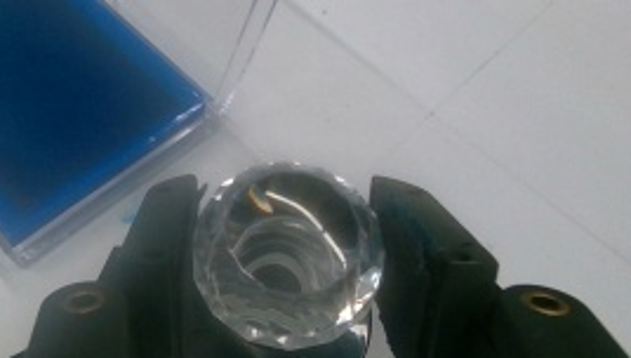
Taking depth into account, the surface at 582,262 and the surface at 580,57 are 0.105 m apart.
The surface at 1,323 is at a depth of 0.145 m.
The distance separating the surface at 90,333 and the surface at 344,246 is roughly 0.046 m.
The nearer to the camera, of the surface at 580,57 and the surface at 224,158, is the surface at 224,158.
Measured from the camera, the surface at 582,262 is 0.200 m away.
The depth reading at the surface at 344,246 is 0.093 m.
